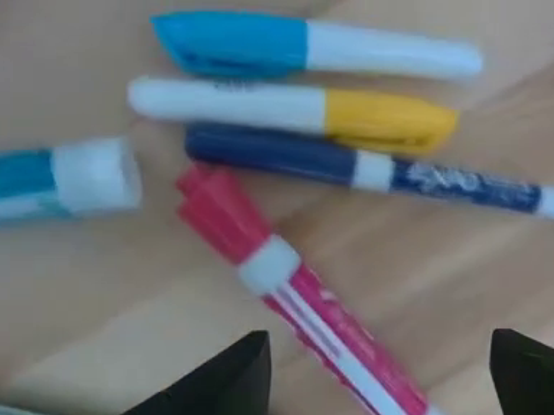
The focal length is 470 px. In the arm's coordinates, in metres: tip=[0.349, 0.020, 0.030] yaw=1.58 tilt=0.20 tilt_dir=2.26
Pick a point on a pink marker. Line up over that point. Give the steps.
Pink marker: at (310, 313)
Where the gripper would land: (347, 289)
Offset right in the image ≈ -0.013 m
Offset up in the image ≈ -0.002 m
Image right, in the arm's axes = (cos(yaw), sin(yaw)) = (cos(1.58), sin(1.58)) = (-0.009, 1.000)
Image up, in the arm's axes = (-sin(yaw), cos(yaw)) = (-1.000, -0.009)
Move = offset right × image right + offset up × image up = -0.013 × (-0.009, 1.000) + (-0.002) × (-1.000, -0.009) = (0.002, -0.013) m
New position = tip + move = (0.349, 0.020) + (0.002, -0.013) = (0.351, 0.007) m
Distance to move = √(0.002² + (-0.013)²) = 0.013 m
Already lined up (within 0.02 m)? 0.013 < 0.02, so yes
